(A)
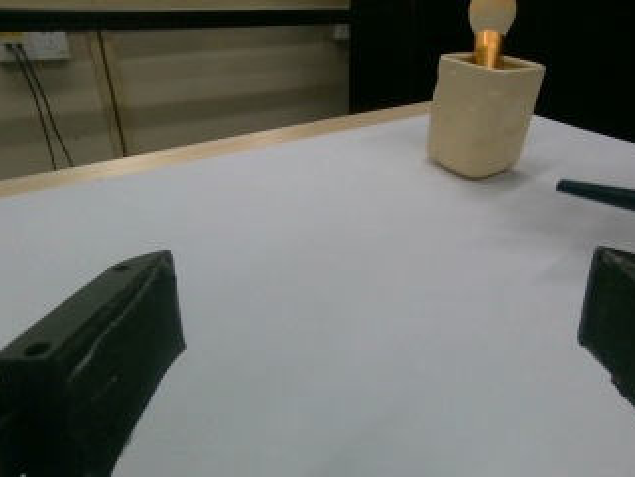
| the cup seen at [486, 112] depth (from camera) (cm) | 39 |
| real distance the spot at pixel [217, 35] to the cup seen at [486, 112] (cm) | 132 |
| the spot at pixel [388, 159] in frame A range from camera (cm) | 47 |
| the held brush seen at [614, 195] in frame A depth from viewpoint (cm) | 30 |
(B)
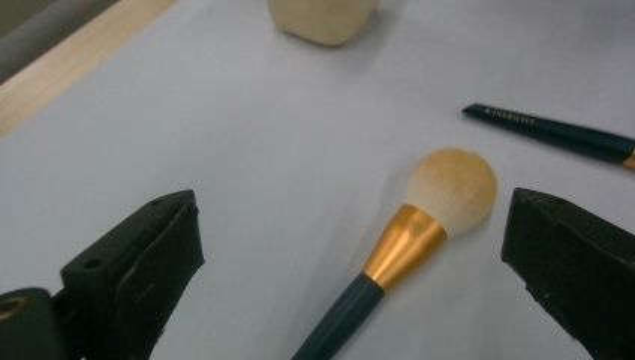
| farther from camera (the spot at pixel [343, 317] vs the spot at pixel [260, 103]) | spot at pixel [260, 103] |
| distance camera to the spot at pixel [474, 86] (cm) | 25 |
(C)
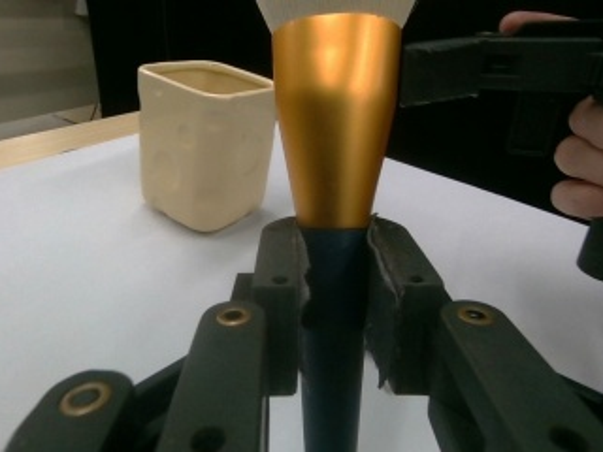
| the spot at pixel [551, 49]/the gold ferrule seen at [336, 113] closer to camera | gold ferrule seen at [336, 113] |
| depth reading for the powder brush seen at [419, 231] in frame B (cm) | 17 |
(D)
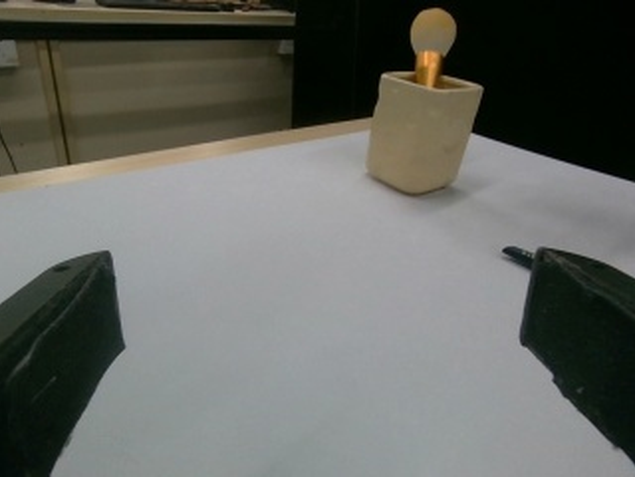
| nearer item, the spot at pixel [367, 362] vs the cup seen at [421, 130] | spot at pixel [367, 362] |
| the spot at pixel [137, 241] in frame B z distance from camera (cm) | 7 |
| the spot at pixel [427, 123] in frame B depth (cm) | 23 |
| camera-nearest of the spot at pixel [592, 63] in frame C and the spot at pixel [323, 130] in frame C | spot at pixel [323, 130] in frame C |
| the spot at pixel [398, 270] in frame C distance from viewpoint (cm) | 7 |
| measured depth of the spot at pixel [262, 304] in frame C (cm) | 7 |
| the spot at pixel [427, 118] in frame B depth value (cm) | 24 |
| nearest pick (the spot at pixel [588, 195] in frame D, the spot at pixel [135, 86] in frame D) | spot at pixel [588, 195] in frame D |
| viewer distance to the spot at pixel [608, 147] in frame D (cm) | 92 |
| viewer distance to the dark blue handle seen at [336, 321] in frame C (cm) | 8 |
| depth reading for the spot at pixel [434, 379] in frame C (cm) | 6 |
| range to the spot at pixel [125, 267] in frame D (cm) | 29 |
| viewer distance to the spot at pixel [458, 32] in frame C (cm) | 77 |
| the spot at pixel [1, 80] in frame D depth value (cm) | 114 |
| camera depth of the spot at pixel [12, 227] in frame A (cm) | 33 |
